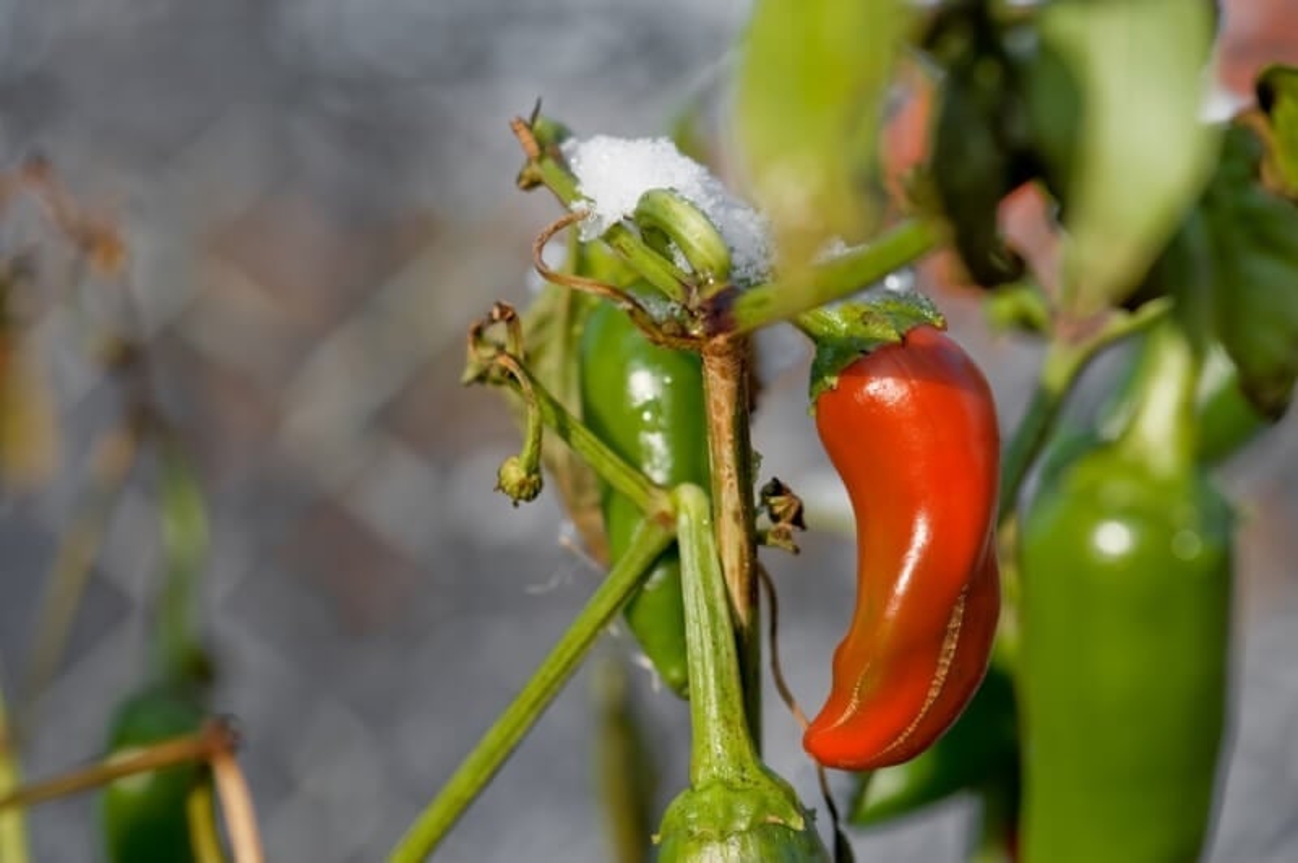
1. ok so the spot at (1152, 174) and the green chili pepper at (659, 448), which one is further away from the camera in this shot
the green chili pepper at (659, 448)
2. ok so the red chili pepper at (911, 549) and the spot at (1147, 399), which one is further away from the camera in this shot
the spot at (1147, 399)
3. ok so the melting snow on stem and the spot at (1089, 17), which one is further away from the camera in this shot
the melting snow on stem
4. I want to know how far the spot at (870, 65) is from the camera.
around 335 millimetres
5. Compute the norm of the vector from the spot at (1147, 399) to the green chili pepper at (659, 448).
around 103 millimetres
